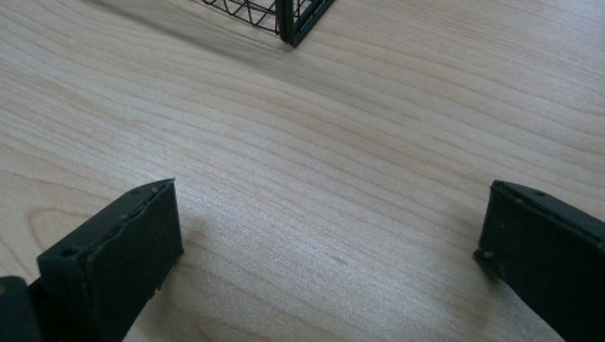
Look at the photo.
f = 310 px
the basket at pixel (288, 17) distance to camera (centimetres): 15.5
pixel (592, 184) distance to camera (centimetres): 13.5
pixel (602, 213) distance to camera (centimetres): 12.9
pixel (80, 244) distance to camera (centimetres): 5.7
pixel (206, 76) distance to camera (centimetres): 16.1
